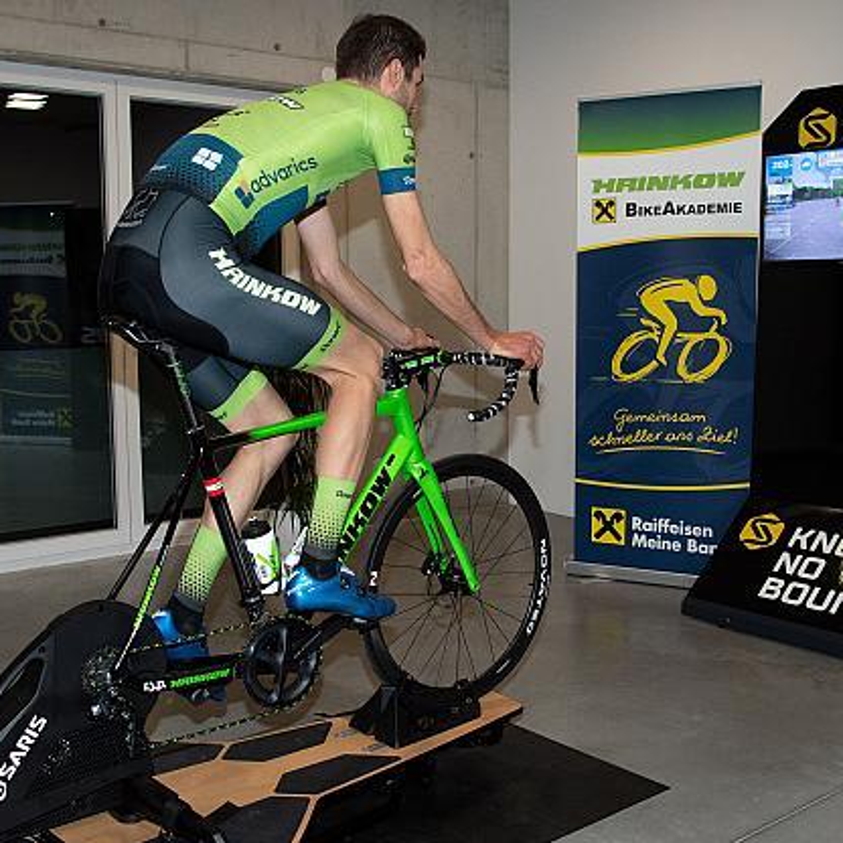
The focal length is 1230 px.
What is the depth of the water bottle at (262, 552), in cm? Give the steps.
Endpoints: (252, 518), (277, 593)
Actual size ≈ 18.8 cm
Size in the image = √((277 - 252)² + (593 - 518)²) = 79 px
Depth = focal length × actual size / size in the image = 1230 × 18.8 / 79 = 292.7 cm
